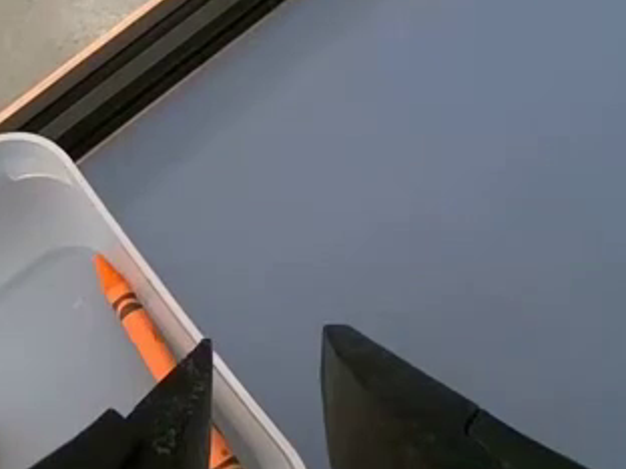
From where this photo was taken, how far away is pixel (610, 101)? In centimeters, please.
23.9 cm
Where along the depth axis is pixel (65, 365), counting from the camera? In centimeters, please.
20.3 cm
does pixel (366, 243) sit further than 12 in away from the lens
nope
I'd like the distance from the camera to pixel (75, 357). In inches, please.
8.0 in
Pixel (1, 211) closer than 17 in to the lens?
yep
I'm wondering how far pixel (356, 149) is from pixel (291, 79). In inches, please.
1.4 in
